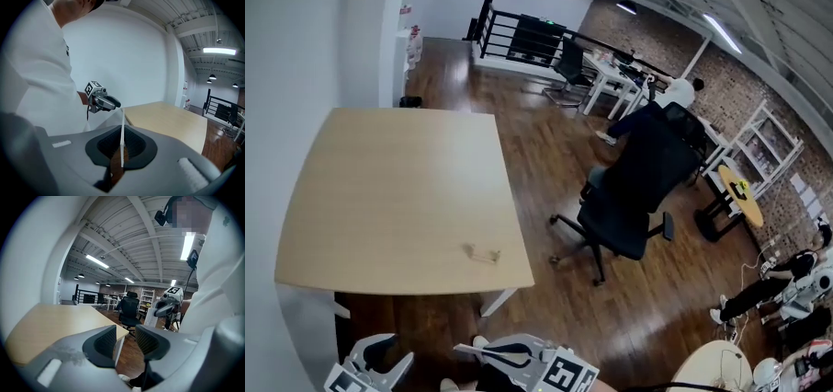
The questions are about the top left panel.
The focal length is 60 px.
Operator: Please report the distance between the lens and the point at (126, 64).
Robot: 79.7 cm
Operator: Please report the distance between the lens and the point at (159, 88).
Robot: 111.9 cm
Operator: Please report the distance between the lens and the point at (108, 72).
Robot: 74.2 cm
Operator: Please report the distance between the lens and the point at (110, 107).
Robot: 22.8 cm
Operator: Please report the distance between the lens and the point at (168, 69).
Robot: 111.1 cm
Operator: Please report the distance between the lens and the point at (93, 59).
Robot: 64.0 cm
